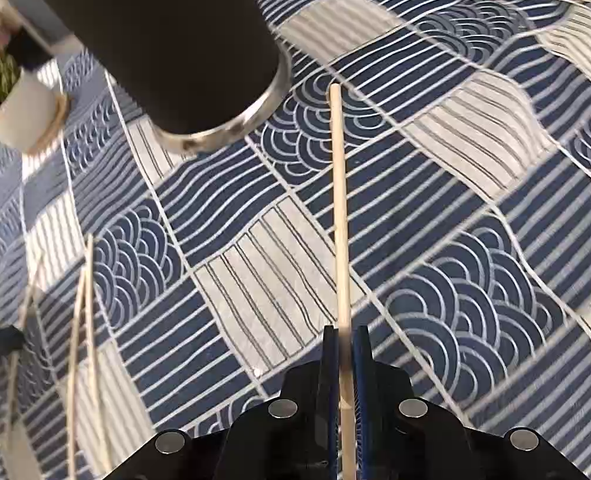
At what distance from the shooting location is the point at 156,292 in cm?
21.2

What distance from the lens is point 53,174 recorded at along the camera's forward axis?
11.50 inches

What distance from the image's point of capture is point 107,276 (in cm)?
22.9

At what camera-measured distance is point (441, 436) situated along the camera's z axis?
66 mm

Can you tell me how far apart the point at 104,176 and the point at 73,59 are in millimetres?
260

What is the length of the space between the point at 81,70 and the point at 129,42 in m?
0.276

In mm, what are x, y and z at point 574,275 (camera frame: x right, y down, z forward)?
(141, 18, 144)

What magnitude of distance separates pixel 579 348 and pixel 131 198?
0.963 ft

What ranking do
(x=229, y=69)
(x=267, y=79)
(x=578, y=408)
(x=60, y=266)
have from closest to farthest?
(x=578, y=408) → (x=229, y=69) → (x=267, y=79) → (x=60, y=266)

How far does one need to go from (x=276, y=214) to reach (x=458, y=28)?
0.634 feet

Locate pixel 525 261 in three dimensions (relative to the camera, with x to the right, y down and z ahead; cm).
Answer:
(11.5, 1.0, 15.5)

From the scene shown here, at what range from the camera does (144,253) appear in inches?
8.81

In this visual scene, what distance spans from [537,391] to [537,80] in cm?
19.3

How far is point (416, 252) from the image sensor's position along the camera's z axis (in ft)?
0.572

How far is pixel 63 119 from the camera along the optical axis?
32.0 centimetres

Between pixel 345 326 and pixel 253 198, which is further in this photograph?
pixel 253 198

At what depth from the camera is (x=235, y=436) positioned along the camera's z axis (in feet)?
0.229

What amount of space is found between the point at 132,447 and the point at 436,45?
0.335 m

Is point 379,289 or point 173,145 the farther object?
point 173,145

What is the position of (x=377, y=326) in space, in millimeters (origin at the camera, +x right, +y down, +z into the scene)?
(39, 42, 168)

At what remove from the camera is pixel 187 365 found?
19.0cm

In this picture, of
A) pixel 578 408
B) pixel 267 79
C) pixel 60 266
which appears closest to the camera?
pixel 578 408
